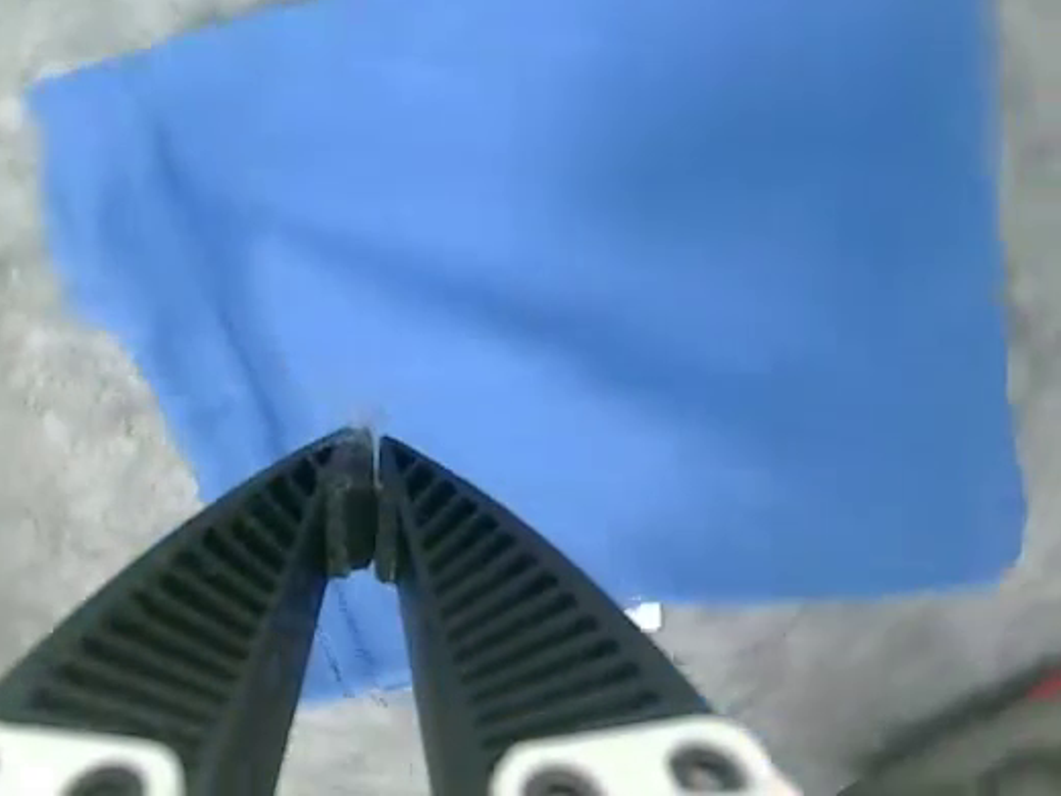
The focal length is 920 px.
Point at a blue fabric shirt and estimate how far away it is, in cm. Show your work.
Pixel: (576, 264)
Endpoints: (78, 308), (996, 200)
Apparent size = √((996 − 78)² + (308 − 200)²) = 924 px
Real size ≈ 19.5 cm
Depth = focal length × real size ÷ apparent size = 920 × 19.5 ÷ 924 = 19.4 cm
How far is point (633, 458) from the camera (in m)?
0.214
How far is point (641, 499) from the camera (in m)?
0.218
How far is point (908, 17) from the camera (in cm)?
17.8
